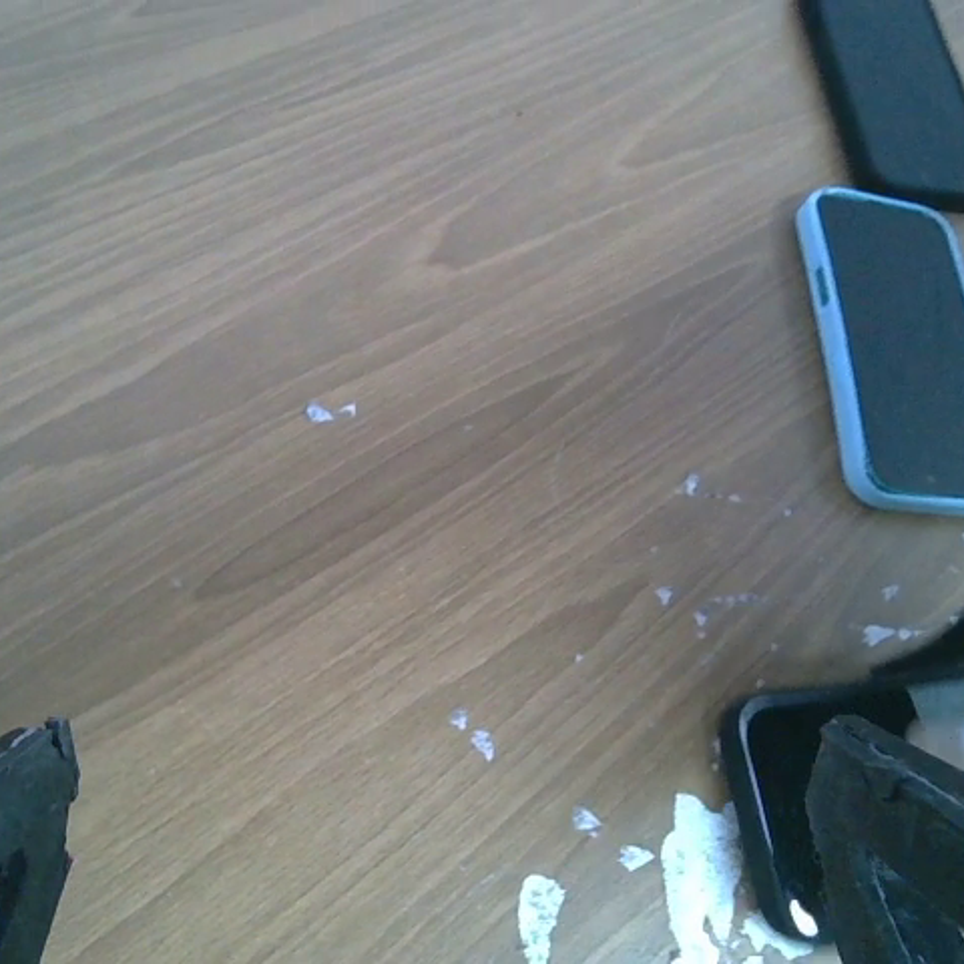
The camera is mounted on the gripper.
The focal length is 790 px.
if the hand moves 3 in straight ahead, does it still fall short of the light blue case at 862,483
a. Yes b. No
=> a.
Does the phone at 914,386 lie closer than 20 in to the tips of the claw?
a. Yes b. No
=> a.
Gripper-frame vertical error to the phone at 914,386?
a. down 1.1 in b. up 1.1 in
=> a.
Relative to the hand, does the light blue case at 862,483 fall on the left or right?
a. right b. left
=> a.
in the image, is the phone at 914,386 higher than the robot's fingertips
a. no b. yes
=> b.
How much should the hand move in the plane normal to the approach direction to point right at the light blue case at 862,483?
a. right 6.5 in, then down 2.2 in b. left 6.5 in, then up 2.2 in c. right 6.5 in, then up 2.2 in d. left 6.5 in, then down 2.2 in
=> a.
